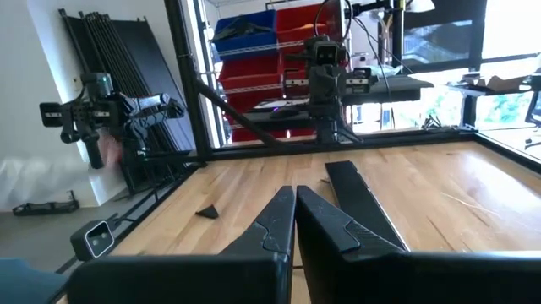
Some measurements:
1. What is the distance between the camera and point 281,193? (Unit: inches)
approximately 3.7 in
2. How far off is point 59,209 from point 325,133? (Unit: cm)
approximately 289.7 cm
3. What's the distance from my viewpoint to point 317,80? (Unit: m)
approximately 0.547 m
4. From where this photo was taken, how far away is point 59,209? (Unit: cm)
approximately 257.8 cm
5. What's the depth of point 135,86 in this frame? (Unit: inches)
approximately 94.0 in
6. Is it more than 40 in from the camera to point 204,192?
no
